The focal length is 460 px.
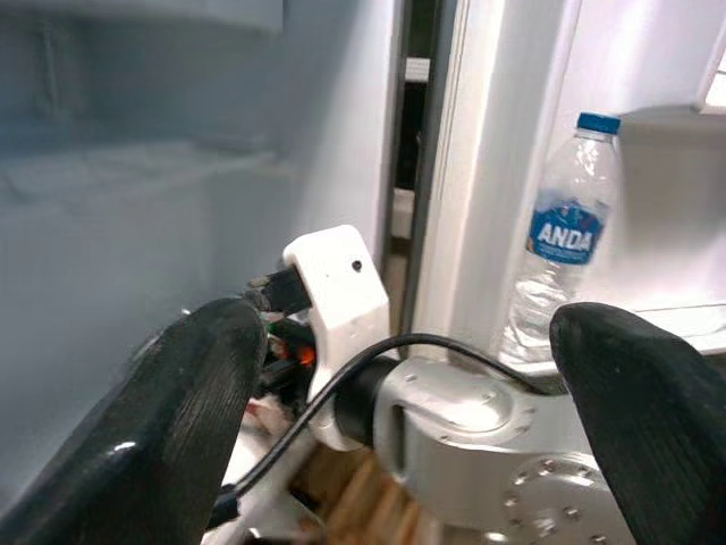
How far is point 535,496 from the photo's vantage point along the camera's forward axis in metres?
0.179

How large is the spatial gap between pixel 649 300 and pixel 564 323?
443 mm

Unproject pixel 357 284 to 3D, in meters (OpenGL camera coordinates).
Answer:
(-0.005, -0.006, -0.239)

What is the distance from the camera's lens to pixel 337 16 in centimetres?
34.3

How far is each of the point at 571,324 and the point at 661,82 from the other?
352 millimetres

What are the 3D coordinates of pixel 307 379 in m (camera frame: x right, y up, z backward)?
(-0.032, -0.058, -0.246)

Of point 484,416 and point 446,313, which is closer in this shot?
point 484,416

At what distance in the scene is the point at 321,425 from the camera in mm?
239

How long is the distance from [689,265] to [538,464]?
0.395 meters

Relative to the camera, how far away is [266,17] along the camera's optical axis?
36.2cm

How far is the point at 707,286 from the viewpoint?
0.474 m

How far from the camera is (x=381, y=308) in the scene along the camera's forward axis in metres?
0.249

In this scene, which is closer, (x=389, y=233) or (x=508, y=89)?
(x=508, y=89)

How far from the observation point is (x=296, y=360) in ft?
0.811

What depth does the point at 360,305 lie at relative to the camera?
238 millimetres

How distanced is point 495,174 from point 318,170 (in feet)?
0.495

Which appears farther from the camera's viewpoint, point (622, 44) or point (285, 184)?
point (285, 184)
